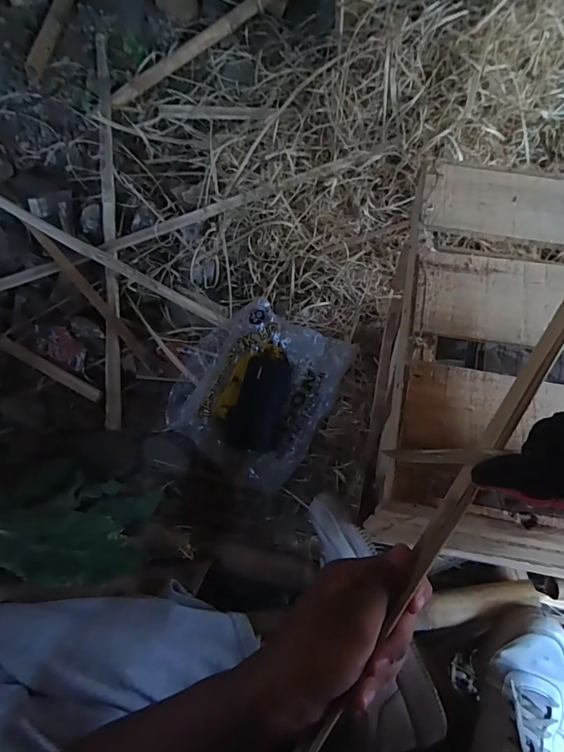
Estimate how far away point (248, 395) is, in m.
0.69
